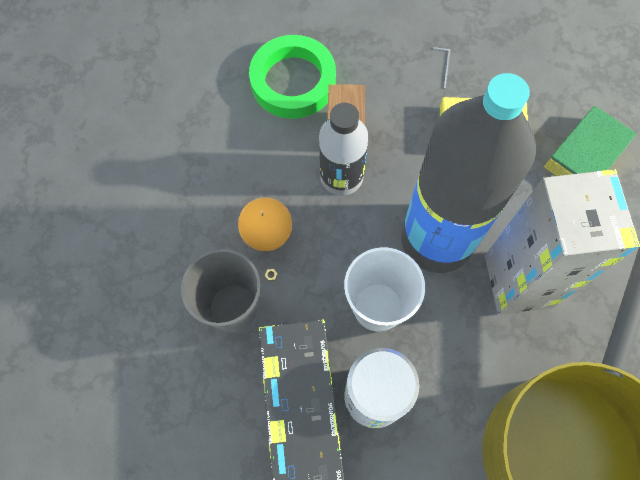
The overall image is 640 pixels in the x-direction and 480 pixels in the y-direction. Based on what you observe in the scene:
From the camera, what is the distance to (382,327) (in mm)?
648

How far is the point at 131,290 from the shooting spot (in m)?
0.728

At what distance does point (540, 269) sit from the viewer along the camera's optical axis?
0.566 m

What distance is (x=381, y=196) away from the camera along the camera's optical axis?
765 mm

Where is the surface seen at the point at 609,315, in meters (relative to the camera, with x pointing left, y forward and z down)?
(-0.330, 0.711, 0.086)

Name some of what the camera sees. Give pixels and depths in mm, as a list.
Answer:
- bottle [469, 174]: 505 mm
- cup [222, 290]: 723 mm

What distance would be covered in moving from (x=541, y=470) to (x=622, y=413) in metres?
0.107

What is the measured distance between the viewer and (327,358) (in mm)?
615

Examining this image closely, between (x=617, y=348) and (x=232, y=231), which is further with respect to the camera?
(x=232, y=231)

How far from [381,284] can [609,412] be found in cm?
28.0

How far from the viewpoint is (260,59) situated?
31.75 inches

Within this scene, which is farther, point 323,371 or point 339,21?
point 339,21

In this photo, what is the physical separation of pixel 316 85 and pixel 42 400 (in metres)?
0.491

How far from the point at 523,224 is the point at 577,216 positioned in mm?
76

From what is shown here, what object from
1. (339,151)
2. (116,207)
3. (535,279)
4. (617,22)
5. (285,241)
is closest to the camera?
(535,279)

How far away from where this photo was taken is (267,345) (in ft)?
2.036

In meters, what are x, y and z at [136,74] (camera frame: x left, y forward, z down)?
(0.244, 0.830, -0.220)

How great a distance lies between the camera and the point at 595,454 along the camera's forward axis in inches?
25.85
